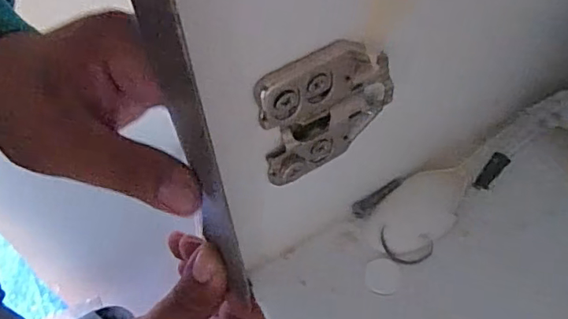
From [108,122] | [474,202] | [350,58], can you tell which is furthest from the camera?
[474,202]

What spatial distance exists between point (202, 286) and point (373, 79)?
13.7 cm

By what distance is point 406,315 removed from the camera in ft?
0.706

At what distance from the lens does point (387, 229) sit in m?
0.233

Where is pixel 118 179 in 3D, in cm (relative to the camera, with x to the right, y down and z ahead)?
(-6.9, 0.9, 21.7)

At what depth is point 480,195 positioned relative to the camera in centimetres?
24.3

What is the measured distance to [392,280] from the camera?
224 mm

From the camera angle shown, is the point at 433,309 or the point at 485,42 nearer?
the point at 433,309

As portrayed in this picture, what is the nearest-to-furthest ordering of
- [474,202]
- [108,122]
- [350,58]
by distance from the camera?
[350,58], [108,122], [474,202]

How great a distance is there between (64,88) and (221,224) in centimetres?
9.3

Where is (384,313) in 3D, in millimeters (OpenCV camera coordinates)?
(42, 64, 216)

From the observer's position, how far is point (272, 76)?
0.492 feet

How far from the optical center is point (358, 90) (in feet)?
0.571

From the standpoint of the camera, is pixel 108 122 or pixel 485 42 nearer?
pixel 108 122

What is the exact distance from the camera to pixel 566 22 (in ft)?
0.775

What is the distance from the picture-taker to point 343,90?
0.169 m

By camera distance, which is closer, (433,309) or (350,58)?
(350,58)

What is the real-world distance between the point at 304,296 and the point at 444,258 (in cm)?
6.4

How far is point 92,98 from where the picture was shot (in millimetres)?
215

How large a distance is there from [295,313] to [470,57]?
0.148 meters

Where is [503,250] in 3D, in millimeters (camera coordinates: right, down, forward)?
(97, 40, 229)

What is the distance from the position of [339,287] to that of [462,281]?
52 millimetres

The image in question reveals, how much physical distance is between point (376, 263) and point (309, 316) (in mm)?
37
